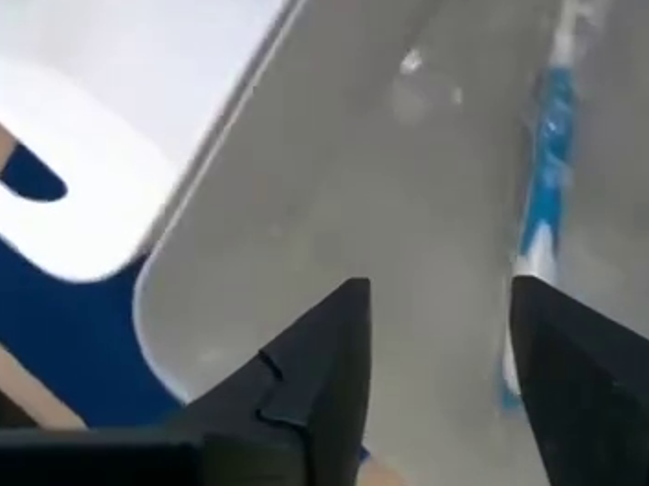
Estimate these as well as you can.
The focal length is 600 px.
If we only count the gripper's forward direction, how far is the blue toothbrush from the fingertips? No need to be exact. 89 mm
Q: lateral offset of the blue toothbrush from the end effector's fingertips. No need to be exact. right 37 mm
